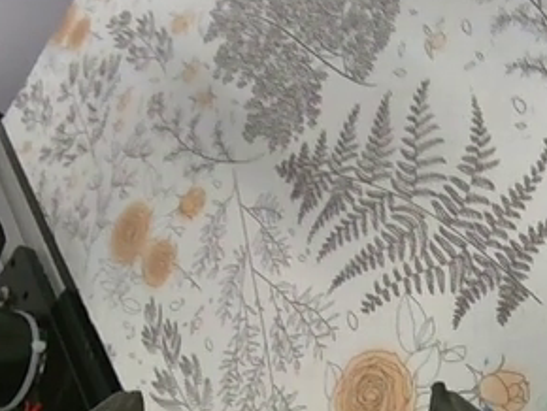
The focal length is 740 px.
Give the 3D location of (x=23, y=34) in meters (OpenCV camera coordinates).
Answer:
(-0.219, -0.147, 0.681)

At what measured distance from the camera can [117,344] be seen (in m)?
0.425

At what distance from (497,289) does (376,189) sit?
3.13 inches

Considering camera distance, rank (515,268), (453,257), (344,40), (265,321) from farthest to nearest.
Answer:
(344,40) > (265,321) > (453,257) > (515,268)

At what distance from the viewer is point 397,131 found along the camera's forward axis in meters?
0.334

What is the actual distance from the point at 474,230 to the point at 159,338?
0.190 metres

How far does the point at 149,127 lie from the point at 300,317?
19.9 cm

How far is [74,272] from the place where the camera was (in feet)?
1.586

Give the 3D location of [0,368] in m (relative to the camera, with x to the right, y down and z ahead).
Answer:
(-0.162, 0.097, 0.435)

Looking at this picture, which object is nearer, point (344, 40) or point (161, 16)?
point (344, 40)

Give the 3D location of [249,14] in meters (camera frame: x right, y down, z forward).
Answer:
(-0.013, -0.108, 0.446)

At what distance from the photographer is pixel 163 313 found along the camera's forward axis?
404 mm

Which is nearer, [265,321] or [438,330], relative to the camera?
[438,330]

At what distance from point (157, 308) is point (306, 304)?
4.38 inches

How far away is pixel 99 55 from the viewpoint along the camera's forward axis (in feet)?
1.858

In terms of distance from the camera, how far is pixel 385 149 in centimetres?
33.5

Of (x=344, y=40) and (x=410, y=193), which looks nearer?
(x=410, y=193)

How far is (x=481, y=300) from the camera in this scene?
0.273m

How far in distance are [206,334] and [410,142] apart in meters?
0.139

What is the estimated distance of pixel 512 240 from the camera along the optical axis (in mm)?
274

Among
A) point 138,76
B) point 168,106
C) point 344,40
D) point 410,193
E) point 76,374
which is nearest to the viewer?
point 410,193

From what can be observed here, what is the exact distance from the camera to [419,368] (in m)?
0.281

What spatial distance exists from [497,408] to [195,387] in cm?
16.4
